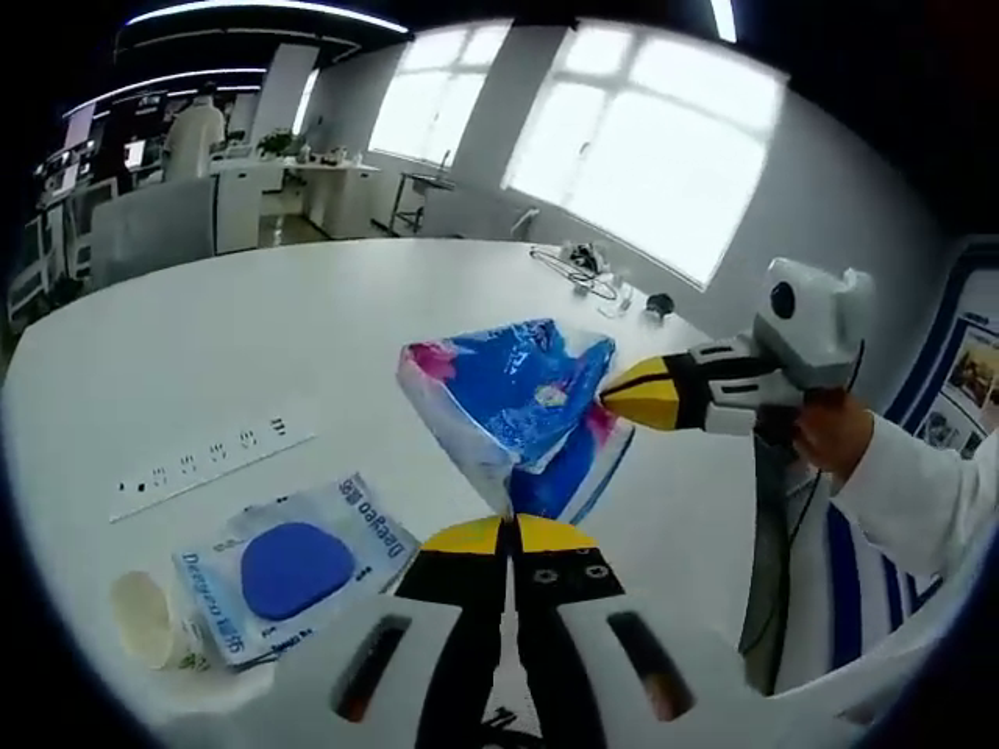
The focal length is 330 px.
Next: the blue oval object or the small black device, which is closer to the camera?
Should be the blue oval object.
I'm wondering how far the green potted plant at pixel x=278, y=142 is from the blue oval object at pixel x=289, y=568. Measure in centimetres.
342.8 cm
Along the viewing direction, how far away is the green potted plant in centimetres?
Roughly 187.5 cm.
